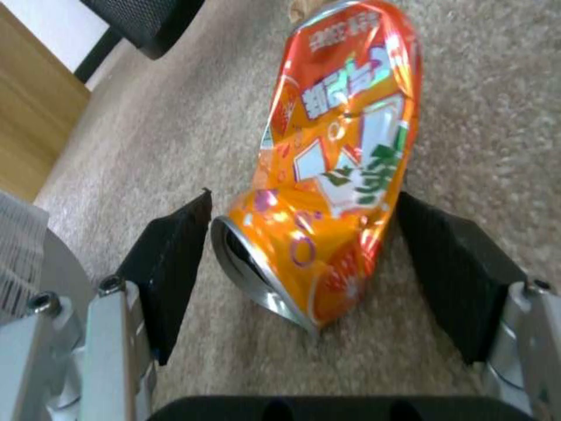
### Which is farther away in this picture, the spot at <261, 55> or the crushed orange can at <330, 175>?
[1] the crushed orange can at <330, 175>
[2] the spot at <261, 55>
2

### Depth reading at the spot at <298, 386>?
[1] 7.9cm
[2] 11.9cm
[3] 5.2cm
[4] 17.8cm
2

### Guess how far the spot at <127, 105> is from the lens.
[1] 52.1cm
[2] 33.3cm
1

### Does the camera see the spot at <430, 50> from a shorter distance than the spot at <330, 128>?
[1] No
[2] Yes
1

